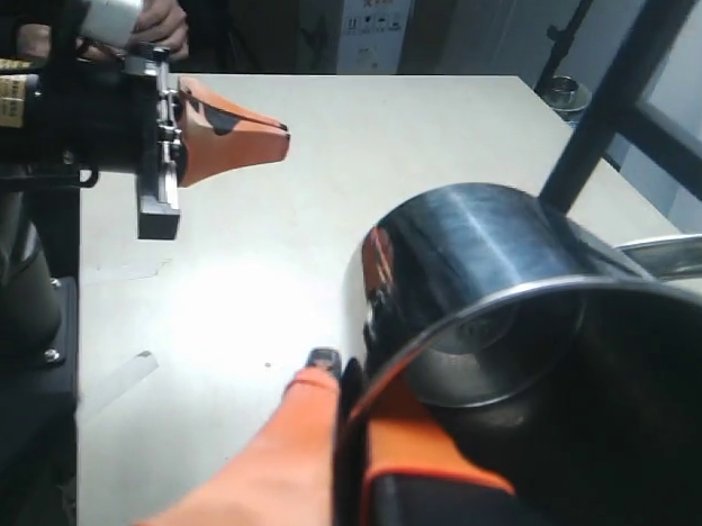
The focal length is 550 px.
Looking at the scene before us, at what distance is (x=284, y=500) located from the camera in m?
0.065

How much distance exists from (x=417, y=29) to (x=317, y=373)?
2233 mm

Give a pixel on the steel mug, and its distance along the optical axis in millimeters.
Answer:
(477, 274), 93 millimeters

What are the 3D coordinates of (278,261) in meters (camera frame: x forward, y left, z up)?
(0.534, 0.070, 0.002)

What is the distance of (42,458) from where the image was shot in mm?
381

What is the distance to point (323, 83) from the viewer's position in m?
0.819

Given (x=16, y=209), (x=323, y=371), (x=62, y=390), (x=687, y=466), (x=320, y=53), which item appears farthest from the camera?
(x=320, y=53)

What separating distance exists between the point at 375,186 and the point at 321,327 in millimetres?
228

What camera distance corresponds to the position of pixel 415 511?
63mm

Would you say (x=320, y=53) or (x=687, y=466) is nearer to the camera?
(x=687, y=466)

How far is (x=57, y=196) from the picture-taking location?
535mm

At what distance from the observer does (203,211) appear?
1.857ft

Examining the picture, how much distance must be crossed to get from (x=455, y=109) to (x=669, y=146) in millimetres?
705

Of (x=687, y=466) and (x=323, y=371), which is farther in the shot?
(x=687, y=466)

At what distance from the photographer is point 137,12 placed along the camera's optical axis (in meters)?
0.269

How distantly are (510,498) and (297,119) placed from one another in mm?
704

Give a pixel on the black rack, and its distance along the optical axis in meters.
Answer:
[609, 101], 0.173 meters

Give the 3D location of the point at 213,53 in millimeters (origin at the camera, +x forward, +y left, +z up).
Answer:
(1546, 387, 590)

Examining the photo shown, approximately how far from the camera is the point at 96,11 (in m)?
0.261
